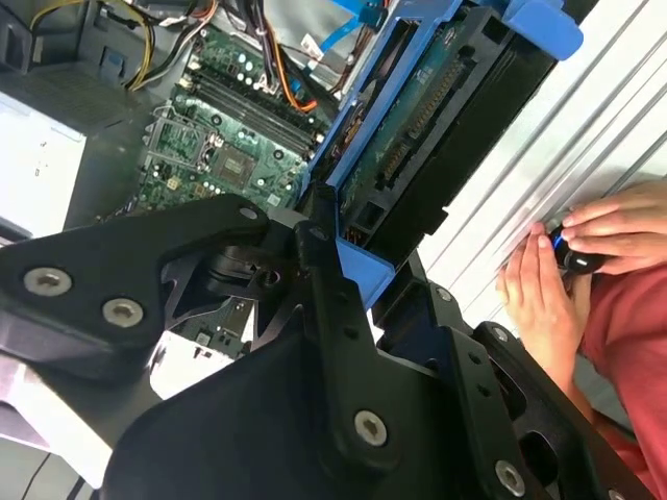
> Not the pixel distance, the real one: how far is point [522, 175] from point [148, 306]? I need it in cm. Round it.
48 cm.
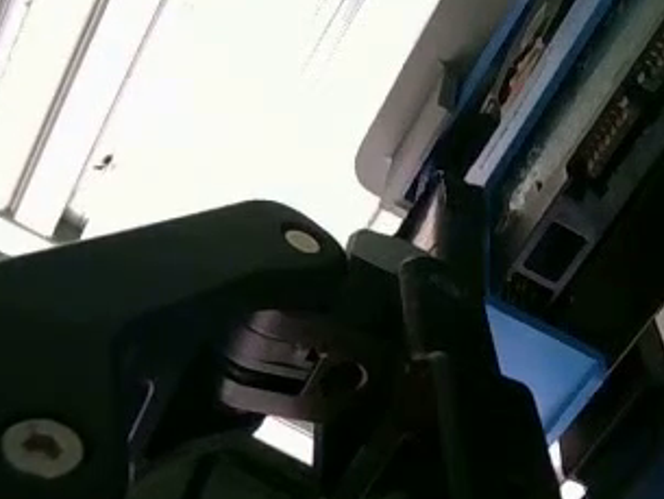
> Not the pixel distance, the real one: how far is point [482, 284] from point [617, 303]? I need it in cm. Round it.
2 cm.
